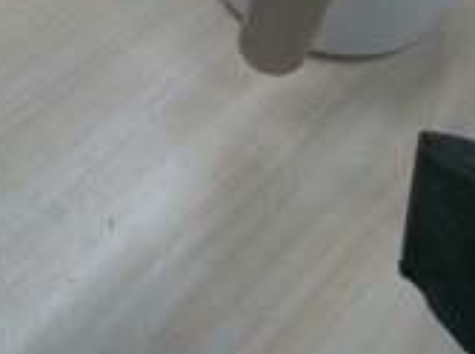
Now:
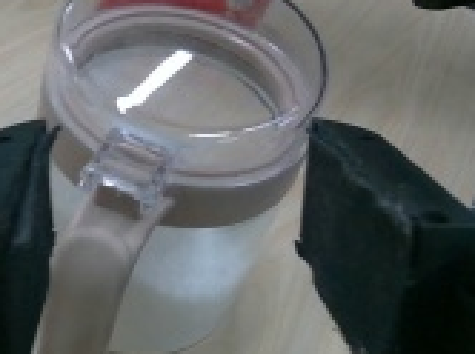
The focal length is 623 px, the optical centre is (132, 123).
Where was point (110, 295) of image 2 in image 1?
out of view
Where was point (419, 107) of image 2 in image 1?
out of view
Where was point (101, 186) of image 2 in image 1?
out of view
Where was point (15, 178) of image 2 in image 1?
on the gripper
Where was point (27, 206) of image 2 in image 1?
on the gripper
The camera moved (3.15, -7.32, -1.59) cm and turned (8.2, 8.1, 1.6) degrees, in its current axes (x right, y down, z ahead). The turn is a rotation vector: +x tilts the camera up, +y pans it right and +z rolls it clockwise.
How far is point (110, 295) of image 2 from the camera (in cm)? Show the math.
In image 1: out of view, so can't triangulate
Estimated depth ≈ 13.9 cm
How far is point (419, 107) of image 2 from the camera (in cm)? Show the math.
In image 1: out of view, so can't triangulate
Estimated depth ≈ 34.7 cm
